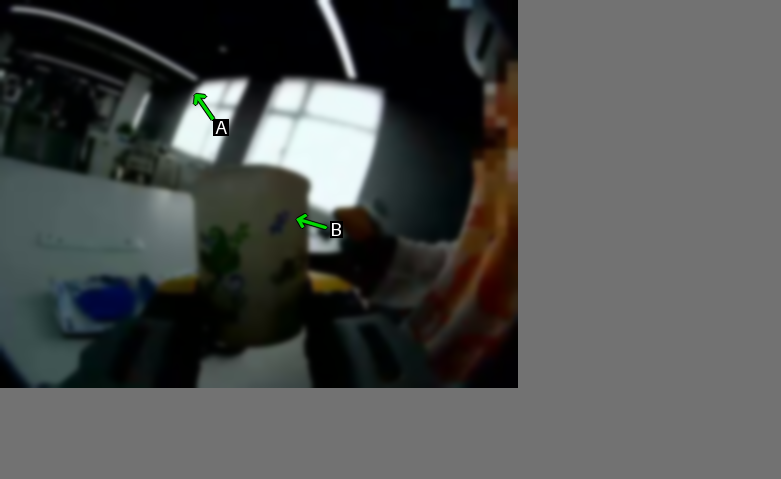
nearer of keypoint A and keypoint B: Keypoint B.
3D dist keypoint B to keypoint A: 491 cm.
